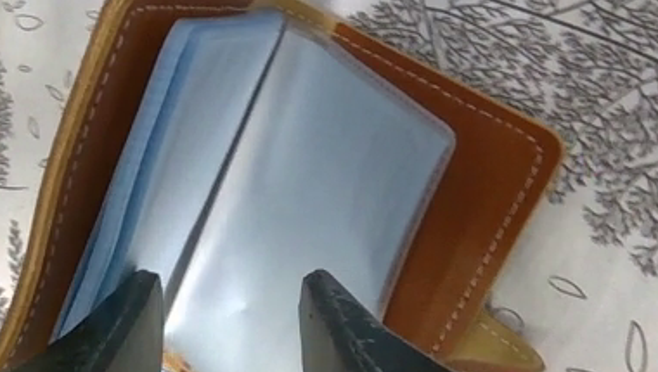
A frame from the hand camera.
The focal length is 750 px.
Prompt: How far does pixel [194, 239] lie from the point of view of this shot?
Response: Maybe 152mm.

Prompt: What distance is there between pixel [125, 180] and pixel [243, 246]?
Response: 30mm

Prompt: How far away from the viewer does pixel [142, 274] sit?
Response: Looks like 136mm.

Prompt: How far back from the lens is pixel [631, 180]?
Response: 154mm or so.

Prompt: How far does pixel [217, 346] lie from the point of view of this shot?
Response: Roughly 159mm.

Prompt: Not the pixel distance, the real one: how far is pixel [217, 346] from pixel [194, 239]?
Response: 25mm or so.

